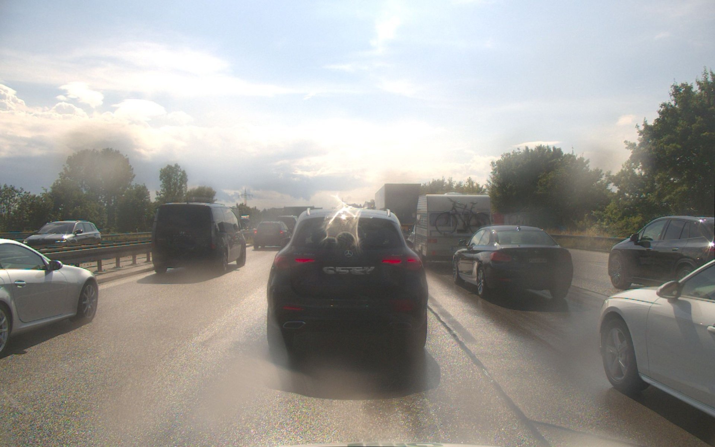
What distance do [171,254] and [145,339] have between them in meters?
8.72

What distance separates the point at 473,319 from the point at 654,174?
118 feet

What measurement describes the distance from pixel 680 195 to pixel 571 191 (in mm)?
16731

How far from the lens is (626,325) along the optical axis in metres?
5.57

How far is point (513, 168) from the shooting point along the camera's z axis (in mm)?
58073

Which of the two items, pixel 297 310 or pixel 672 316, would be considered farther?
pixel 297 310

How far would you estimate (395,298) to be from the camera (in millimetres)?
6341

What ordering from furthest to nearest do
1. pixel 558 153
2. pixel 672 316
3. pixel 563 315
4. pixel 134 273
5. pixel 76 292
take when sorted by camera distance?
pixel 558 153 > pixel 134 273 > pixel 563 315 > pixel 76 292 > pixel 672 316

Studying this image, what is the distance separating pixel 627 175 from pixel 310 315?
39.2m

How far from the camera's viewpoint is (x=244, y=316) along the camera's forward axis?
9561 millimetres

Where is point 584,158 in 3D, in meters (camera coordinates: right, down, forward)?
(18.86, -5.02, 51.21)

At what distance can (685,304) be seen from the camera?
4.73 metres

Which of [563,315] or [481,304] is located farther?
[481,304]

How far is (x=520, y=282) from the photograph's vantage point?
37.7ft

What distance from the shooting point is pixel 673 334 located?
15.8ft

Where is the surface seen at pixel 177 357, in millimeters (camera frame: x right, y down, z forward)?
(-2116, 1486, 6833)

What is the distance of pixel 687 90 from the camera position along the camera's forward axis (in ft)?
106

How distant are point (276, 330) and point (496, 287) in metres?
6.13

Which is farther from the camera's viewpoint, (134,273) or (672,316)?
(134,273)

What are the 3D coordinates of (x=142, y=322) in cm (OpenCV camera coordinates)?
(-337, 149, 919)

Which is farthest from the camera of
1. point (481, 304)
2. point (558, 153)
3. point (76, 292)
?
point (558, 153)

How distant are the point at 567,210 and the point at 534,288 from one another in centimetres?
4407

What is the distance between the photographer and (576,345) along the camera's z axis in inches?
303
